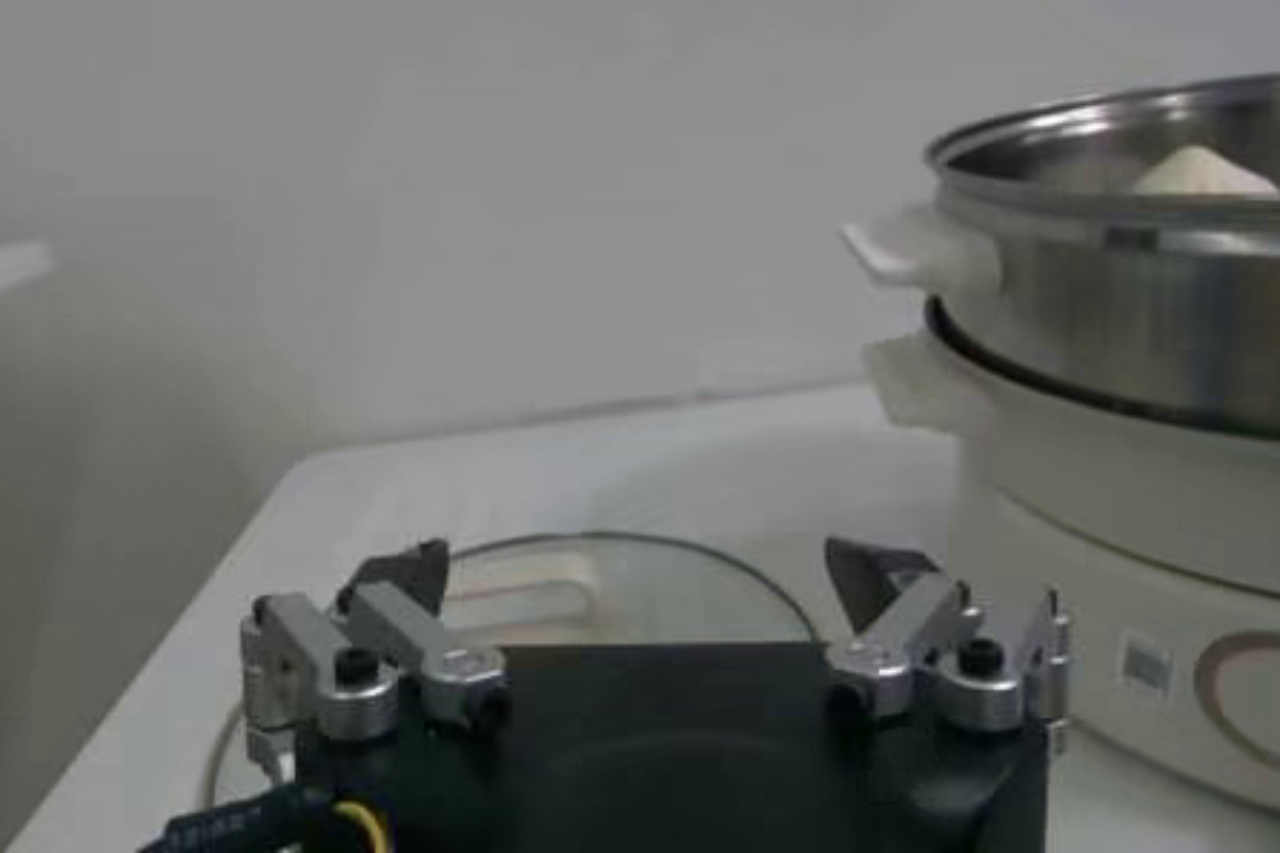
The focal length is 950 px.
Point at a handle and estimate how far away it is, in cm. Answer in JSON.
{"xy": [914, 250], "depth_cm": 36.1}
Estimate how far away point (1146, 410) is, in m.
0.300
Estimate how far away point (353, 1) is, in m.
0.671
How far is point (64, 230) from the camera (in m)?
0.722
